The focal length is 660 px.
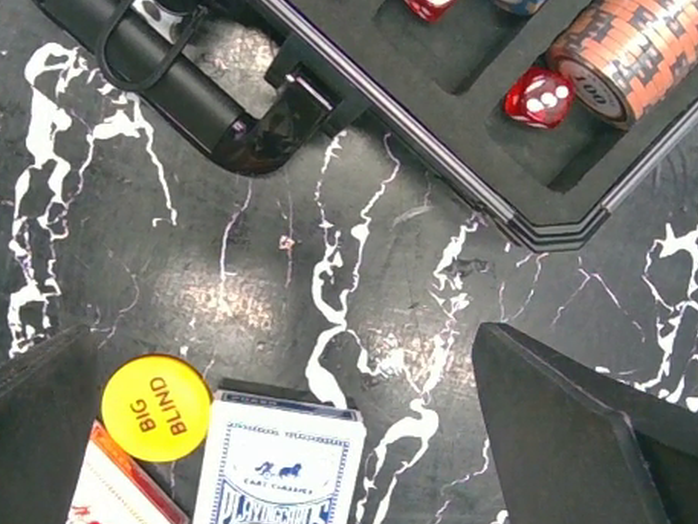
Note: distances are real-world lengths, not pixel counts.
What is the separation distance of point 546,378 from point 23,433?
85mm

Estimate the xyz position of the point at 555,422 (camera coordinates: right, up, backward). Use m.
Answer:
(0.032, -0.025, -0.107)

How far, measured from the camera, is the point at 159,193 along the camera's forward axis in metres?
0.28

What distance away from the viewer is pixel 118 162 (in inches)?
10.81

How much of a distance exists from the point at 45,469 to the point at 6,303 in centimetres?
19.5

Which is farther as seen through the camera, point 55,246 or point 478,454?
point 478,454

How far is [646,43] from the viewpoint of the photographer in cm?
21.4

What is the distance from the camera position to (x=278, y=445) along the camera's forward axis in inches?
11.05

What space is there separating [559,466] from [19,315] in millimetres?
252

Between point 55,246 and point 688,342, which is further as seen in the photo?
point 688,342

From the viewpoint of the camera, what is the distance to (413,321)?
296 mm

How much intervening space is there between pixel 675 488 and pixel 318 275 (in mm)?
221

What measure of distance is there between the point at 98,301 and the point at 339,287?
10.6 cm

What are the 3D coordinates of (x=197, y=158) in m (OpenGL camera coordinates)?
(-0.065, 0.044, -0.277)

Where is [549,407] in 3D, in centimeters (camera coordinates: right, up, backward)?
(3.2, -2.3, -10.9)

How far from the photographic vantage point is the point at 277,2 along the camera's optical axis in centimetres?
21.8

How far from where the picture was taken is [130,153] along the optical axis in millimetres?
274

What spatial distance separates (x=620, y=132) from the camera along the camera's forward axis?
0.795 feet

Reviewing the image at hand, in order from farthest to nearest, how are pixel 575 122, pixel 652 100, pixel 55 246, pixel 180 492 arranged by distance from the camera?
pixel 180 492, pixel 55 246, pixel 575 122, pixel 652 100

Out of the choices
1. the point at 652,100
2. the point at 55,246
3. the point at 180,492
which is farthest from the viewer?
the point at 180,492

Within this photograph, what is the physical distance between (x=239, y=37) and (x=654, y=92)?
0.16 meters

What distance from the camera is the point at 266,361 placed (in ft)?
0.96

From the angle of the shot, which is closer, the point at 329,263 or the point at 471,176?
the point at 471,176
